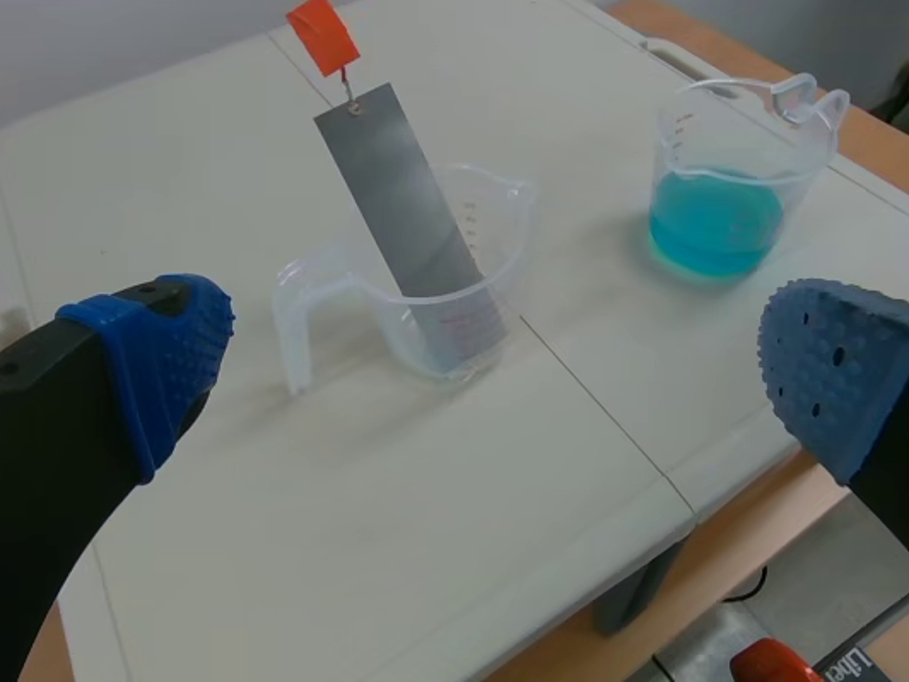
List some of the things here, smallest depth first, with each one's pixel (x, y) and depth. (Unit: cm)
1. clear plastic measuring cup: [455, 335], 34.1 cm
2. gray metal strip: [375, 147], 34.5 cm
3. blue liquid: [709, 226], 37.6 cm
4. clear plastic measuring cup: [735, 158], 42.8 cm

